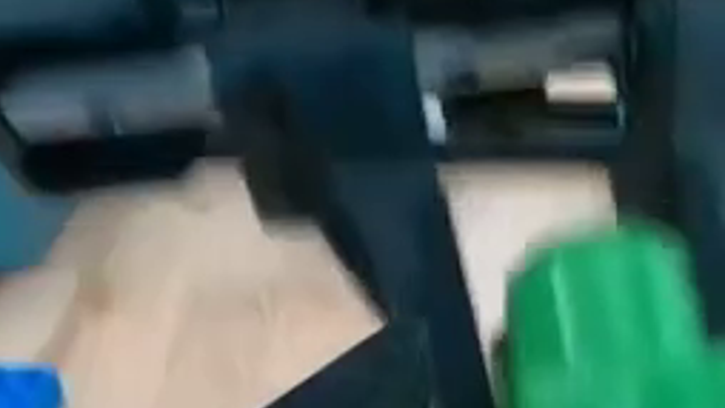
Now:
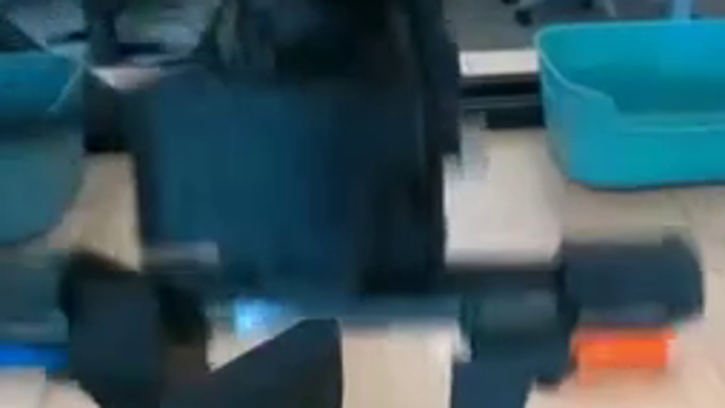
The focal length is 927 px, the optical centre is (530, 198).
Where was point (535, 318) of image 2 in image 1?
moved
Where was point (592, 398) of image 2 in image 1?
out of view
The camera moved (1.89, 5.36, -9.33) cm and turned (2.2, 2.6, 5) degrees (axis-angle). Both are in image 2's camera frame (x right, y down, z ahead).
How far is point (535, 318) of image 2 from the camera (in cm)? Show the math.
Match in image 1: it moved, so can't triangulate
Estimated depth ≈ 20.8 cm
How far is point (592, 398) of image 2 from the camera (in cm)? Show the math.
Match in image 1: out of view, so can't triangulate
Estimated depth ≈ 43.9 cm
